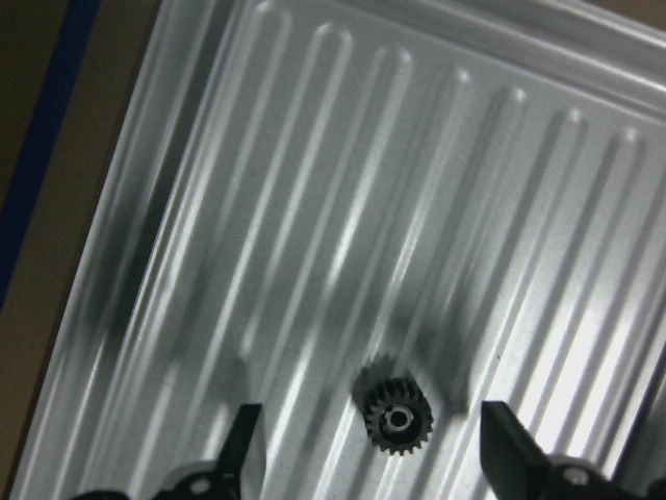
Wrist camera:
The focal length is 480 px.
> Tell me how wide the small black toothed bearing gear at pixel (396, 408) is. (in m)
0.022 metres
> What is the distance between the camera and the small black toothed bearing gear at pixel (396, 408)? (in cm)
15.9 centimetres
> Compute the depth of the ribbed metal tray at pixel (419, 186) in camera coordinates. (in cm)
15.9 centimetres
